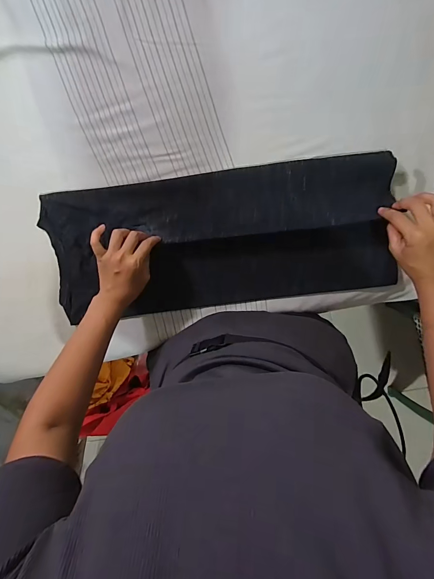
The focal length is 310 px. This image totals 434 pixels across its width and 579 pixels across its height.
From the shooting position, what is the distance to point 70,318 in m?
0.604

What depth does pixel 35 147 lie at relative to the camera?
55.5cm

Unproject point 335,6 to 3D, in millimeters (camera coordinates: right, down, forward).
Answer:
(182, -435, 475)

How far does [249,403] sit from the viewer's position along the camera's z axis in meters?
0.265

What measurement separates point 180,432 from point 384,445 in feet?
0.515

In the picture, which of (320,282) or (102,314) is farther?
(320,282)

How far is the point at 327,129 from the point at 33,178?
53.3cm

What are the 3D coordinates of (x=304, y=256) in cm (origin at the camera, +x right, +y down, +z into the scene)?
(16.9, -6.3, 59.8)

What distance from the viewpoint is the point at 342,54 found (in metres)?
0.500

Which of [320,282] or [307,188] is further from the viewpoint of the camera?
[320,282]

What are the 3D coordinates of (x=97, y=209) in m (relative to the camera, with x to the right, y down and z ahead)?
(-0.220, -0.147, 0.569)

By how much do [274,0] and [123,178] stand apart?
0.364 metres

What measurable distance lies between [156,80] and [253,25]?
0.573 ft

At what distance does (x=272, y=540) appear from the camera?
174 millimetres

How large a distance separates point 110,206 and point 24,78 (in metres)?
0.250

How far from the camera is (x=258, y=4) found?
0.477m

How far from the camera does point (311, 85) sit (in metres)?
0.516

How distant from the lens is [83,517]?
20.3 cm

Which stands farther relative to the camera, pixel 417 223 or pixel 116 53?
pixel 116 53

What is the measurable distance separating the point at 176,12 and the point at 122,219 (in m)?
0.333

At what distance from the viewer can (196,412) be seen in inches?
10.19
